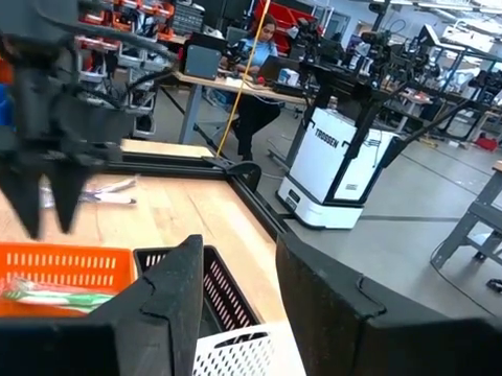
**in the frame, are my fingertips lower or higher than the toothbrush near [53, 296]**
In the frame, the fingertips appear higher than the toothbrush near [53, 296].

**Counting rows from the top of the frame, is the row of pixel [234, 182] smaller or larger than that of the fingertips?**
The row number is smaller for pixel [234, 182].

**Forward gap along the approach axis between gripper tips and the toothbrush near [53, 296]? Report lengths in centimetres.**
Estimated 18.6 centimeters.

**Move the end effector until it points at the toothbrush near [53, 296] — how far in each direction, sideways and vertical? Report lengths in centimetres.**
16.6 centimeters to the left and 16.7 centimeters down in the tool frame.

